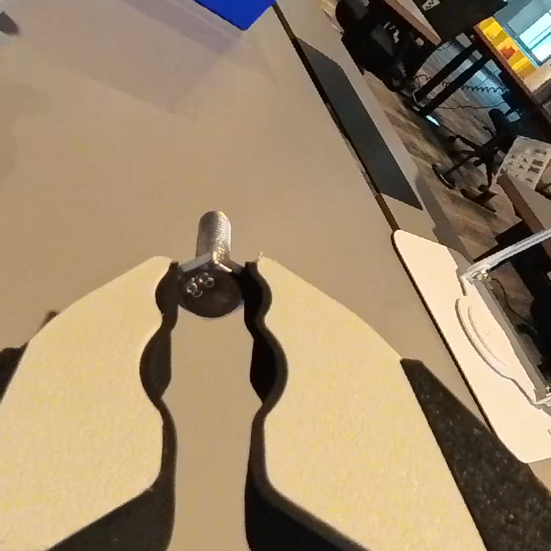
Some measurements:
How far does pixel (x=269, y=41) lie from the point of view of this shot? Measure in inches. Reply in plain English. Its depth is about 24.1 in.
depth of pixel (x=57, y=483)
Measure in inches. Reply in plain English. Its depth is about 2.6 in.
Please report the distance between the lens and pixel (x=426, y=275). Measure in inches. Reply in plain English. Around 20.5 in.
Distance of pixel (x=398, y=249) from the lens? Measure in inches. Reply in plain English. I'd say 20.0 in.
